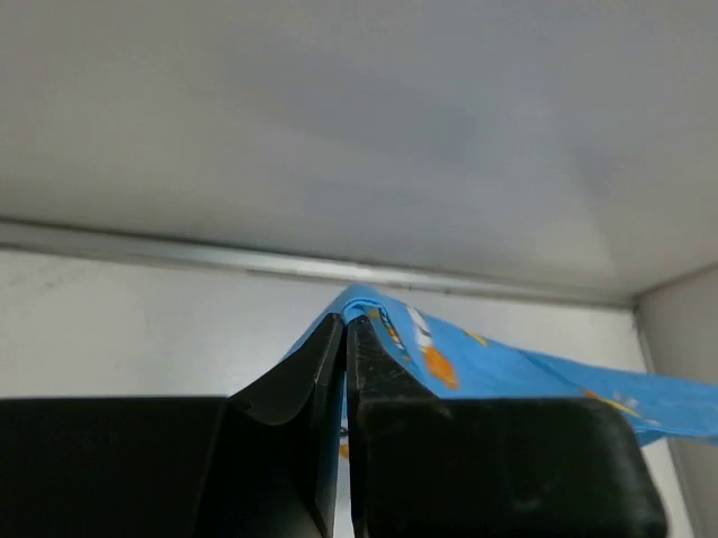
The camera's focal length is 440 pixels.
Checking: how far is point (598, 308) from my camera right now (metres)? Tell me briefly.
Looking through the camera, point (598, 308) is about 0.775 m away.
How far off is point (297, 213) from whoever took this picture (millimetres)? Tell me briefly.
Seen from the camera, point (297, 213) lies at a depth of 471 mm.
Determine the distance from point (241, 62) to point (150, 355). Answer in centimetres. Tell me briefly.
The 3D distance between point (241, 62) and point (150, 355) comes to 30.2 cm.
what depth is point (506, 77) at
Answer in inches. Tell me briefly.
From the lens, point (506, 77) is about 12.3 in away.
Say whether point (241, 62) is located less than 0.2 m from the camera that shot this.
no
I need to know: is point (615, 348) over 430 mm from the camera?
yes
